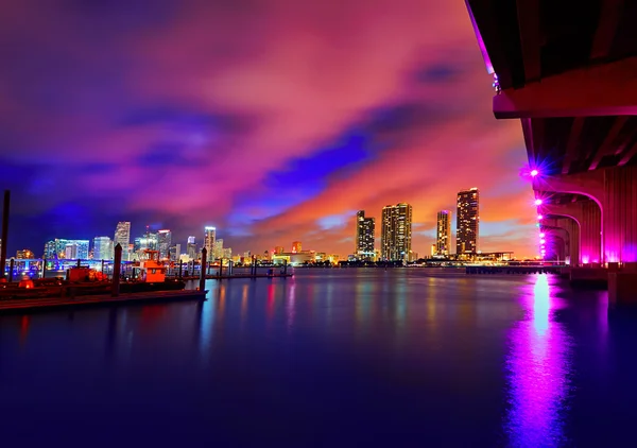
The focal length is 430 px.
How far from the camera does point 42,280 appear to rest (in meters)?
29.5

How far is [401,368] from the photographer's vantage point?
1134 cm

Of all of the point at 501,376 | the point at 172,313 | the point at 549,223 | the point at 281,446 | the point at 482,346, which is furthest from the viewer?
the point at 549,223

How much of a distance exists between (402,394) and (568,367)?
5531 mm

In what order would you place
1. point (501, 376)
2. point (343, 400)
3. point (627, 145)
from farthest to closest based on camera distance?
point (627, 145) > point (501, 376) > point (343, 400)

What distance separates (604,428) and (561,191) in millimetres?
35212

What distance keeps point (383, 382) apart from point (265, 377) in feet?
9.28

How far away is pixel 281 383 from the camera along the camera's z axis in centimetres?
995

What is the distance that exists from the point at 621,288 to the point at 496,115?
13766 mm

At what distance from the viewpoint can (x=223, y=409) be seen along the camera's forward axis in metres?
8.10

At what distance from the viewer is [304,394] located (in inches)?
360

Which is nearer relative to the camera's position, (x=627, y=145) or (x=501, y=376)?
(x=501, y=376)

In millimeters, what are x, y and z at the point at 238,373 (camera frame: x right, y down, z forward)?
(-2014, 3749, 10930)

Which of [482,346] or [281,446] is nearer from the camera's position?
[281,446]

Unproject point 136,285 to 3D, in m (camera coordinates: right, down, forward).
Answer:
(-12.33, 4.13, 29.45)

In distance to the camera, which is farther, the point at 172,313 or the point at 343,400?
the point at 172,313

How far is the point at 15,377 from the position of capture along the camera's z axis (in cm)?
1018

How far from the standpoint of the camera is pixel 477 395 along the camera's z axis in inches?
353

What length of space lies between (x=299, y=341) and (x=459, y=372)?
630 centimetres

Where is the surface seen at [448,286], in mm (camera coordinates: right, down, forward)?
(17485, 8350, 58469)

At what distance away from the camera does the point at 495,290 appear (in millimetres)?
47375

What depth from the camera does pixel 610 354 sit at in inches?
525

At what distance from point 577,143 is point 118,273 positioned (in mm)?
28583
